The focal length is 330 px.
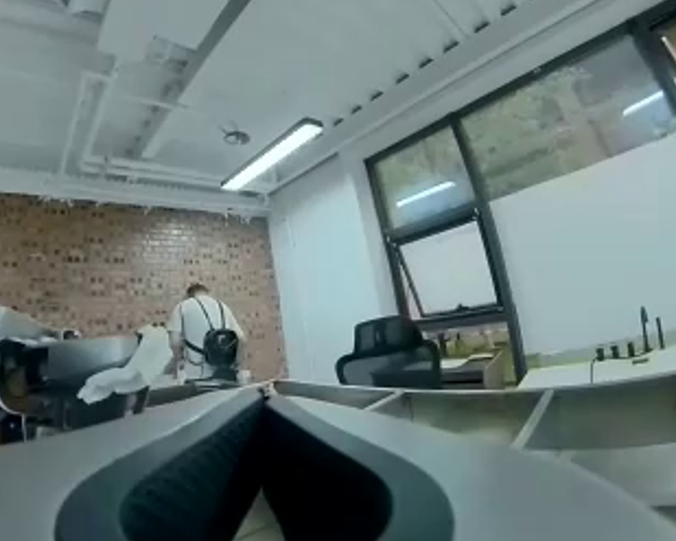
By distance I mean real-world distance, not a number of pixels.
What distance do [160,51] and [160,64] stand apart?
3.93 inches

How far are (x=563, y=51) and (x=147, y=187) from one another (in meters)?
3.702

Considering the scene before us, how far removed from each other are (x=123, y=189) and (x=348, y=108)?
220.0 cm

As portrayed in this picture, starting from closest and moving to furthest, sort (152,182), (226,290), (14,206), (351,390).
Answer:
(351,390), (14,206), (152,182), (226,290)

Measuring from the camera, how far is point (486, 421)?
0.415m

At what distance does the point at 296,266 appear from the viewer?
3.492 m

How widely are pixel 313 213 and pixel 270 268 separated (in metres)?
0.862

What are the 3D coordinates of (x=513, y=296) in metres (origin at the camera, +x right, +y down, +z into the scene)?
(1.279, 0.205, 2.360)

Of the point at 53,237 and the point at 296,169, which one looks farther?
the point at 296,169

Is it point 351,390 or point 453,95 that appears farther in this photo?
point 453,95

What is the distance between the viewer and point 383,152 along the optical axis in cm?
293.1

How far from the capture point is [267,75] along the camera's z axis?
78.57 inches

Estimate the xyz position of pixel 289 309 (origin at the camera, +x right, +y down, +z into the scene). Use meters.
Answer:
(-0.516, 0.436, 3.584)

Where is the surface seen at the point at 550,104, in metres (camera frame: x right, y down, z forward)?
(1.581, -1.142, 2.081)

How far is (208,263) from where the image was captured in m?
3.190

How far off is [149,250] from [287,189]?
161.6 cm

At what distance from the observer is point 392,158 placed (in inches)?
114.99

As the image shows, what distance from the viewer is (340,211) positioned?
3.097 meters

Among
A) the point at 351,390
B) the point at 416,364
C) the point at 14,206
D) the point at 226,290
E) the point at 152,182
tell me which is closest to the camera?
the point at 351,390

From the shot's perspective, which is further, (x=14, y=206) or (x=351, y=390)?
(x=14, y=206)

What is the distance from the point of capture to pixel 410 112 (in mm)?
2613

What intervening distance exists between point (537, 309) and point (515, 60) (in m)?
1.770

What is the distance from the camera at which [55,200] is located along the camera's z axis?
2.229 meters
